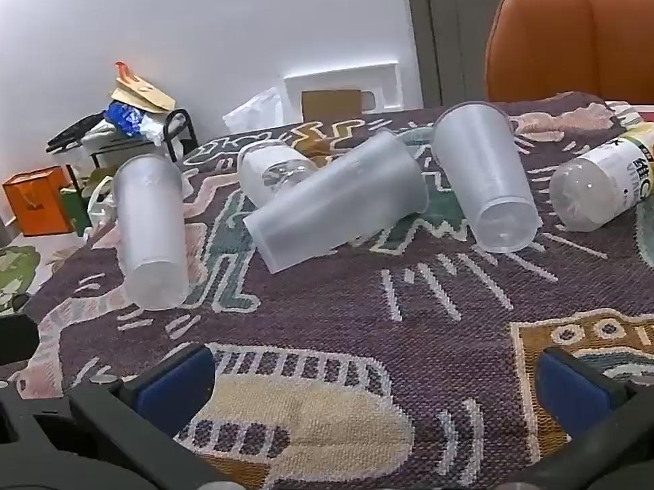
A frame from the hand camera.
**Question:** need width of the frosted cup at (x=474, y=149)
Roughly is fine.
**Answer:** About 6 centimetres.

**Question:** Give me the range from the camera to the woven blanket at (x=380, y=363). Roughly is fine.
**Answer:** About 32 centimetres.

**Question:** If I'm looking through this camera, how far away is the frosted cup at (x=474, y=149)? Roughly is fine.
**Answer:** About 43 centimetres.

